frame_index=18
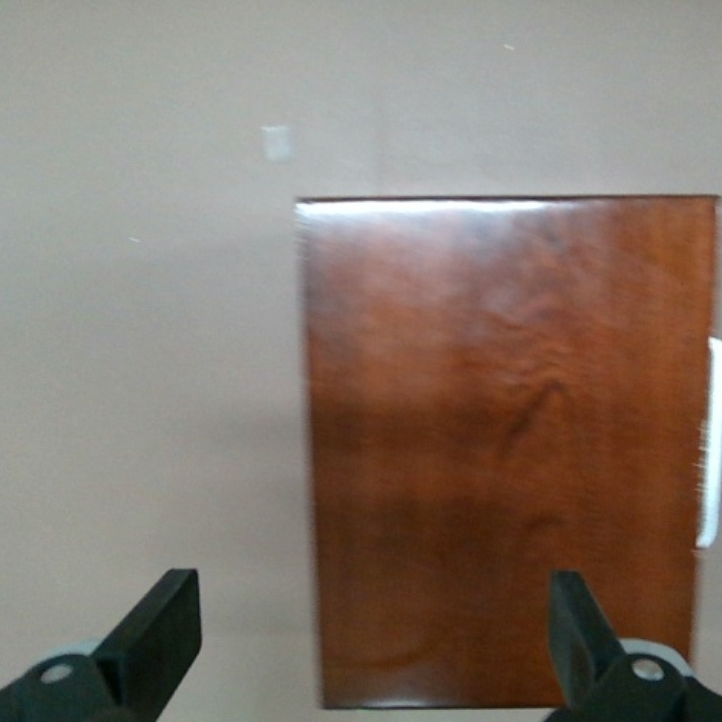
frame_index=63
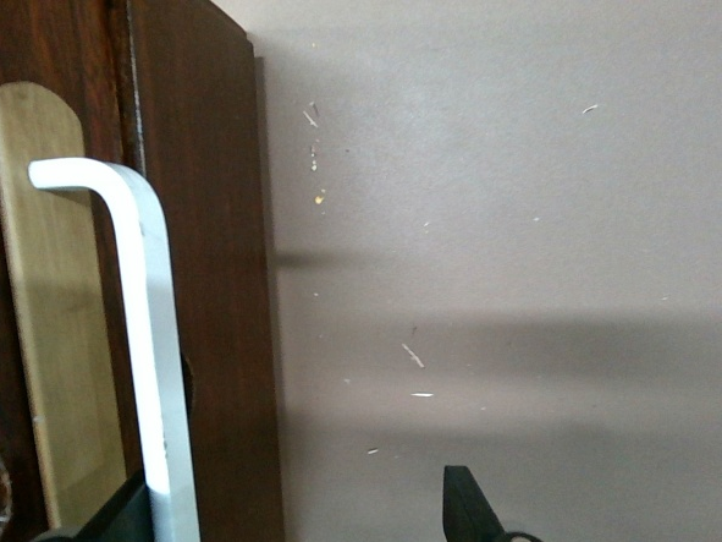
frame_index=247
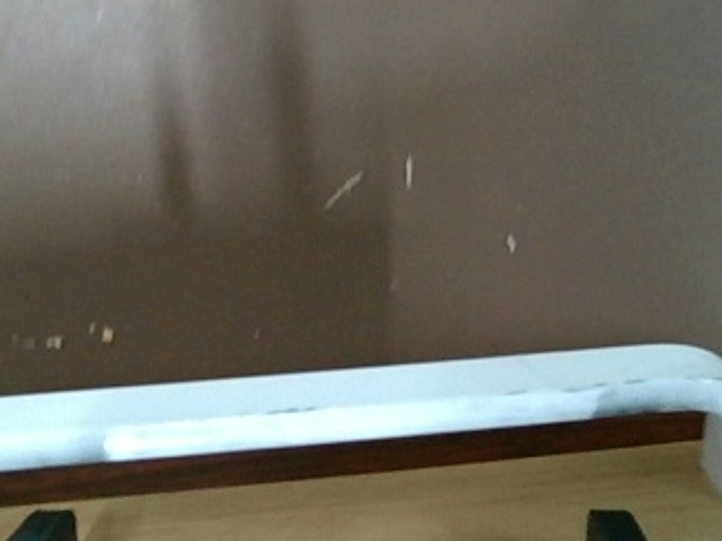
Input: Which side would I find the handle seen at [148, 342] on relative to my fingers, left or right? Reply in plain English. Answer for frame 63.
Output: Aligning the TCP with the handle seen at [148, 342] requires a shift to the left.
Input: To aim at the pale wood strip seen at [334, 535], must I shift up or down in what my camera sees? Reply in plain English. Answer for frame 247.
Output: Per the wrist feed, pointing the jaws at the pale wood strip seen at [334, 535] needs a move down.
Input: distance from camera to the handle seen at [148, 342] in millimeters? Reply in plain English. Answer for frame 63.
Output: The handle seen at [148, 342] is at a depth of 125 mm.
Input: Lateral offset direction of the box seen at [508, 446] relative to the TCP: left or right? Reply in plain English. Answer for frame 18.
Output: Compared with the jaws, the box seen at [508, 446] is off to the right.
